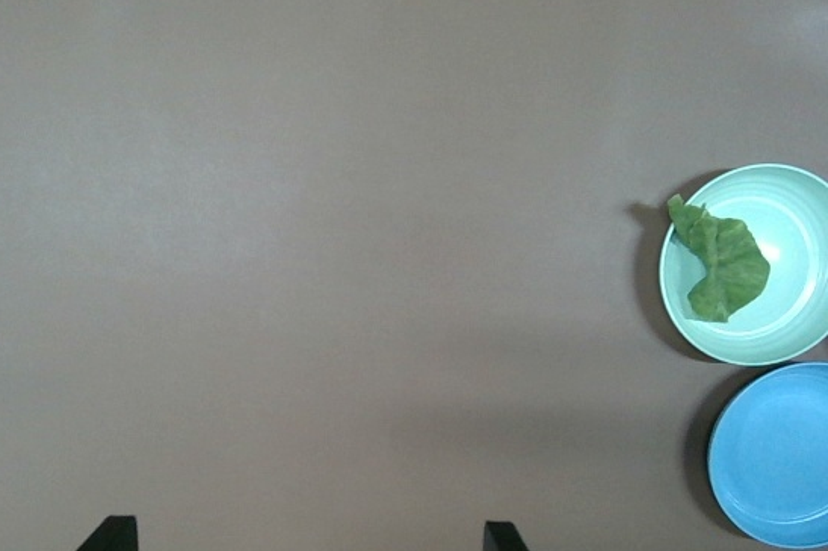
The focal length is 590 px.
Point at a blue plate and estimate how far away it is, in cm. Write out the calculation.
Pixel: (769, 442)
Endpoints: (768, 374), (768, 542)
Size in pixels = 542 - 374 = 168 px
Physical size ≈ 17.7 cm
Distance = focal length × physical size / size in pixels = 590 × 17.7 / 168 = 62.2 cm
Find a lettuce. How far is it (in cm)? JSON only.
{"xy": [722, 241], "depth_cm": 57.3}
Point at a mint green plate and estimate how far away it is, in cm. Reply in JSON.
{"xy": [778, 199], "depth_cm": 57.3}
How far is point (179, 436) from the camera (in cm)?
61.6
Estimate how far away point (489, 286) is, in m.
0.598
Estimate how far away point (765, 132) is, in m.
0.580
